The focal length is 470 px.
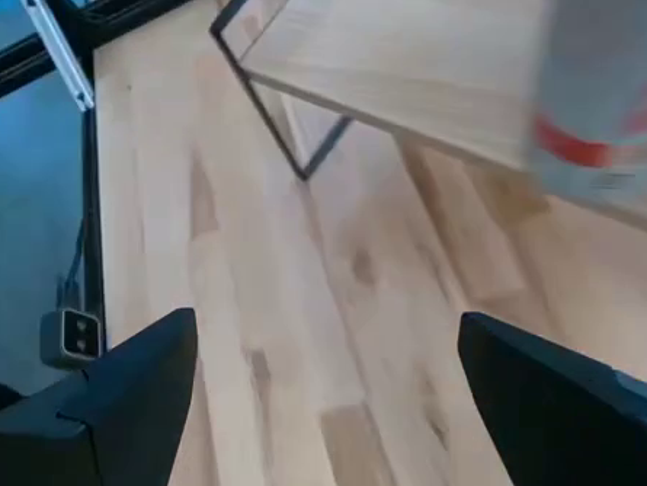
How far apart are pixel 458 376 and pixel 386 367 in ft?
0.170

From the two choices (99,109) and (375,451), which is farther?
(99,109)

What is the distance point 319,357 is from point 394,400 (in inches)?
2.63

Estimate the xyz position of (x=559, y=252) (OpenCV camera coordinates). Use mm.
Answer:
(173, 7, 357)

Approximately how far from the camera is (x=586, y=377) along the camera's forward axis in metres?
0.074

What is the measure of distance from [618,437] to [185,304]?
401mm

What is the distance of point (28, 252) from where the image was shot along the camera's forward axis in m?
1.740

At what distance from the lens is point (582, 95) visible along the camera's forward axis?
0.165 meters

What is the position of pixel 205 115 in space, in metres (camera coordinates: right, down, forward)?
(-0.131, -0.141, 0.517)

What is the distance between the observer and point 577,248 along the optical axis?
13.96 inches

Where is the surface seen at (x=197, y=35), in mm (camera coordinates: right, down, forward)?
(-158, -258, 579)

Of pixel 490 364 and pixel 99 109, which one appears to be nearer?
pixel 490 364

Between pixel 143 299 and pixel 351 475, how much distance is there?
9.74 inches

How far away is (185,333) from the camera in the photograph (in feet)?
0.295

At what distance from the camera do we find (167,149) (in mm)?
514

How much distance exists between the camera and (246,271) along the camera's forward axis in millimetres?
424

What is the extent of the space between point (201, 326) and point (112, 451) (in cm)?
36.2

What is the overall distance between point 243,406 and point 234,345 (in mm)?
51

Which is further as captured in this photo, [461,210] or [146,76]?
[146,76]

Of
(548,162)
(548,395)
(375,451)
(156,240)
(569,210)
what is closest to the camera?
(548,395)

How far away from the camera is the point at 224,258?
43.6cm

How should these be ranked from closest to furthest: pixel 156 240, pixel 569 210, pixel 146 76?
pixel 569 210 < pixel 156 240 < pixel 146 76

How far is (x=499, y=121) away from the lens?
249mm
